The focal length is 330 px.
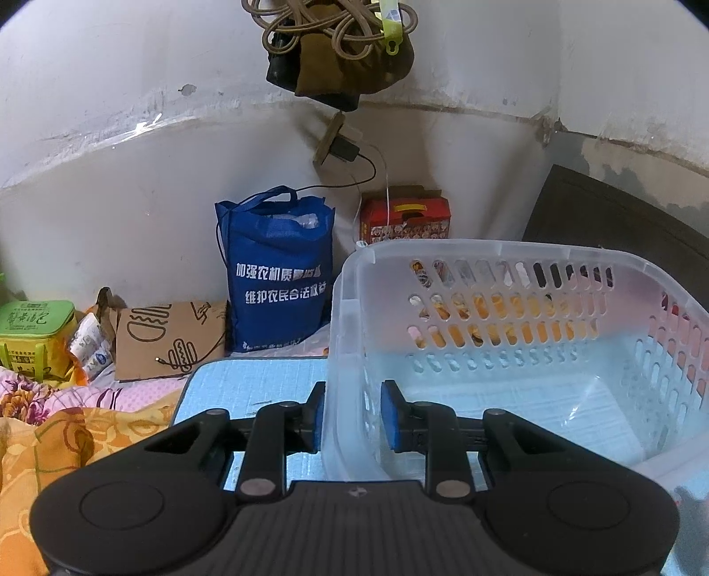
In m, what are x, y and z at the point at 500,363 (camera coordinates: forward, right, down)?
(0.252, 0.119, 0.037)

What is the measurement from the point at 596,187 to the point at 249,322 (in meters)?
1.128

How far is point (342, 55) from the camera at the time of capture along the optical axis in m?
0.404

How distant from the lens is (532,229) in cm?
104.7

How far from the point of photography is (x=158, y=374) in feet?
2.198

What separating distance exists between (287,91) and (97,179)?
1.581 feet

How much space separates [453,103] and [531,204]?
1.695ft

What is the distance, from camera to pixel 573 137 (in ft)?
2.806

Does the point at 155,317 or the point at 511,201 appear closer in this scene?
the point at 155,317

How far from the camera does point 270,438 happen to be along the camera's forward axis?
8.0 cm

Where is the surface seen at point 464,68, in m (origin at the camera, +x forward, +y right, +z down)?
(0.703, 0.309, -0.715)

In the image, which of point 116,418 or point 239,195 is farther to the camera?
point 239,195

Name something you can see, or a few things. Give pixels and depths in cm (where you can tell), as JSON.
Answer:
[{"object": "red box", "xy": [406, 219], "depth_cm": 85.7}, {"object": "green box", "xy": [33, 328]}, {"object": "blue tote bag", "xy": [277, 270], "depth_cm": 68.3}, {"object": "clear plastic basket", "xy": [510, 266]}, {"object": "light blue mat", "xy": [248, 381], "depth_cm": 28.8}]

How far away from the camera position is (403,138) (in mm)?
775

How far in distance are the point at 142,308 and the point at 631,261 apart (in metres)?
0.963

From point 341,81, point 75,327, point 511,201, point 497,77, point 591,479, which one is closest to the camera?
point 591,479

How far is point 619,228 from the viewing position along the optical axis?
2.430ft

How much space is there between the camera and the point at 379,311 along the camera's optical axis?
0.220 m
